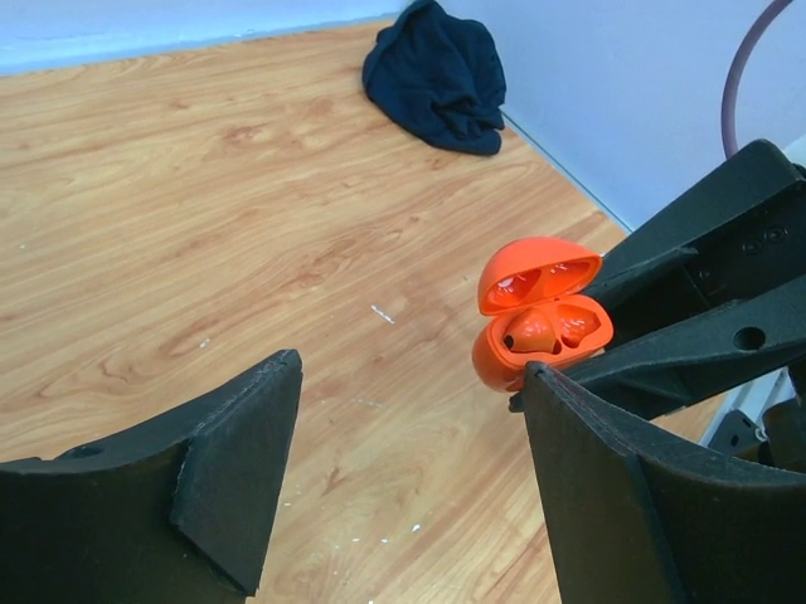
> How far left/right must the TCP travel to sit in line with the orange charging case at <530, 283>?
right by 3.8 centimetres
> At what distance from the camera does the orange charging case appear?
around 15.5 centimetres
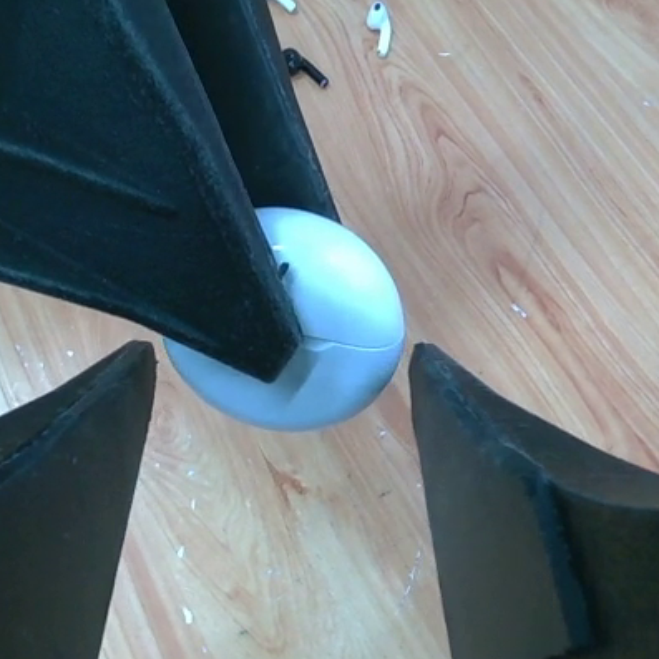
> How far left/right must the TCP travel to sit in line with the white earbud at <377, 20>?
right by 4.8 centimetres
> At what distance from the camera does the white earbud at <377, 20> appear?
around 39.2 centimetres
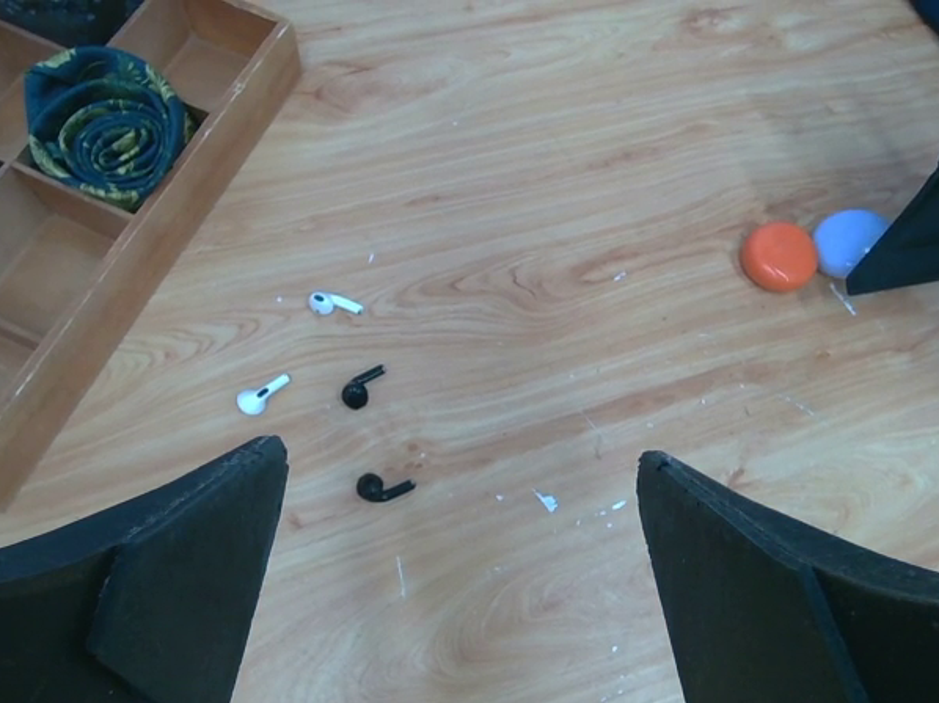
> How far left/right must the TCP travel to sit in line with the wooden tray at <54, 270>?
left by 25.8 centimetres
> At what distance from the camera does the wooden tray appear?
around 37.9 centimetres
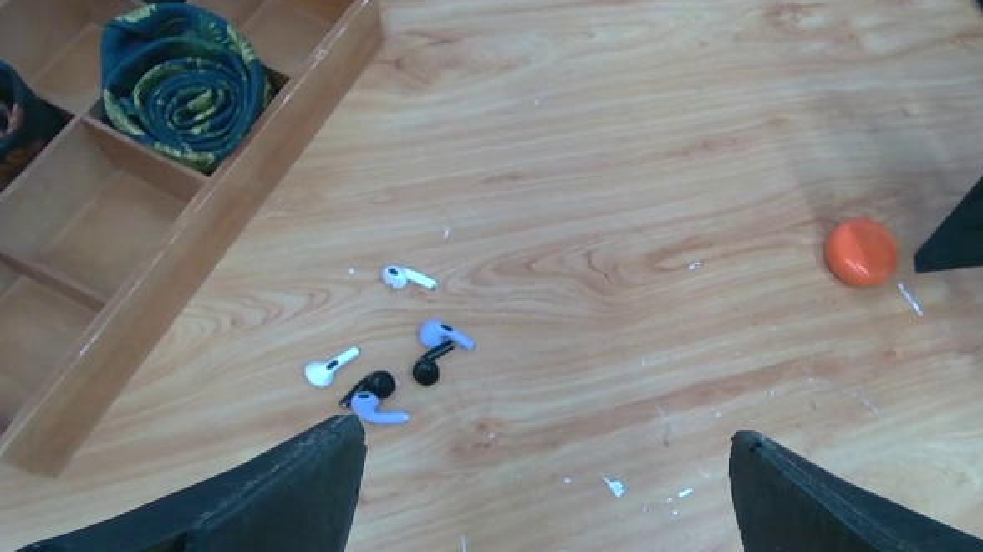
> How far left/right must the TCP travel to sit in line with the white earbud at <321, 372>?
left by 12.9 centimetres
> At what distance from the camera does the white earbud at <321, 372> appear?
around 36.9 centimetres
